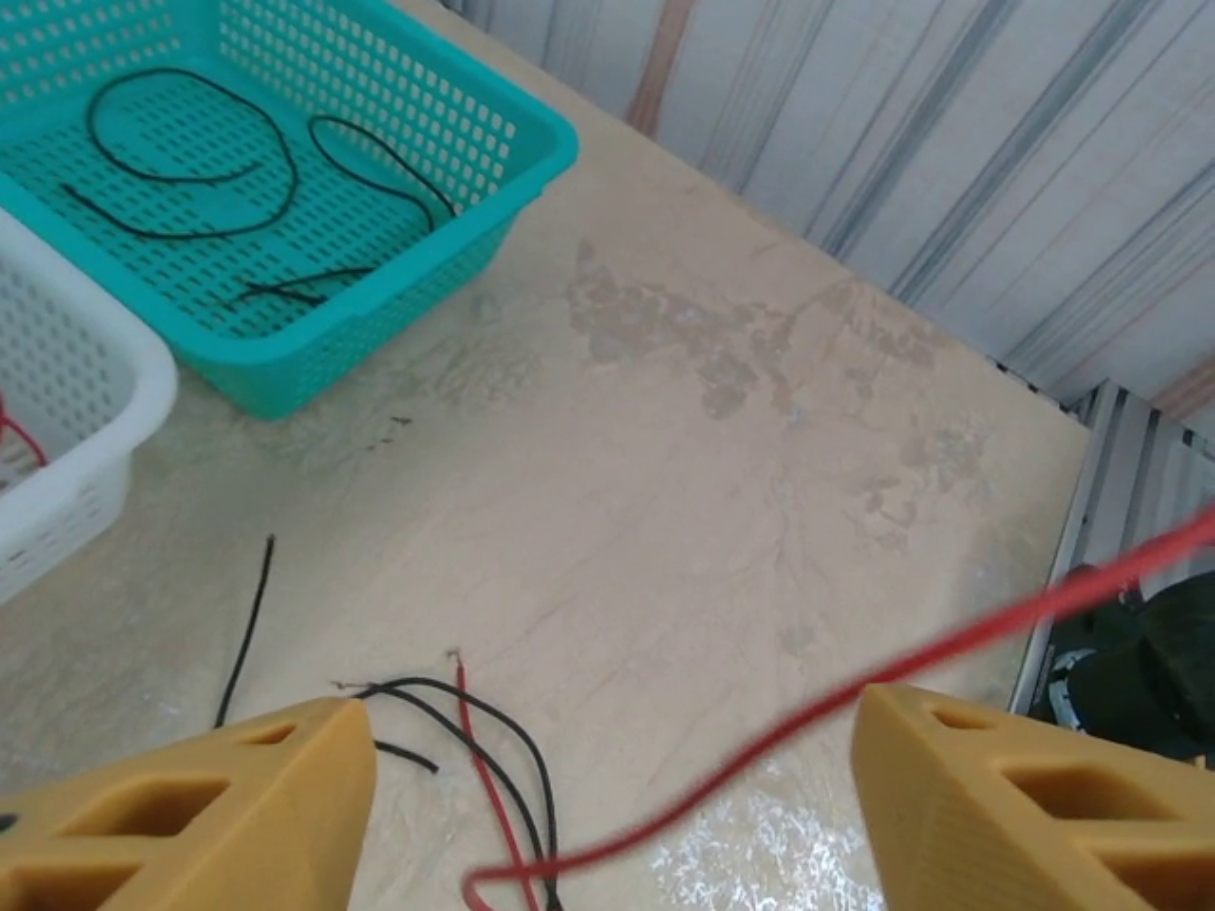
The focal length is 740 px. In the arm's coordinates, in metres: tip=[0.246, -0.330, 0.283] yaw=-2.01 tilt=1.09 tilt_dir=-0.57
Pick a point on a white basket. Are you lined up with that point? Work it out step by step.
White basket: at (86, 371)
Going straight down, the gripper lands at: (444, 897)
Offset right in the picture ≈ -0.182 m
Offset up in the picture ≈ 0.184 m
Picture right, in the arm's axes = (cos(yaw), sin(yaw)) = (cos(-2.01), sin(-2.01)) = (-0.425, -0.905)
Picture up, in the arm's axes = (-sin(yaw), cos(yaw)) = (0.905, -0.425)
Move = offset right · picture right + offset up · picture up = -0.182 · (-0.425, -0.905) + 0.184 · (0.905, -0.425) = (0.244, 0.087) m
Goal = tip + move = (0.246, -0.330) + (0.244, 0.087) = (0.490, -0.243) m
Length of the move = √(0.244² + 0.087²) = 0.259 m
Lined up (within 0.02 m)? 0.259 ≥ 0.02, so no
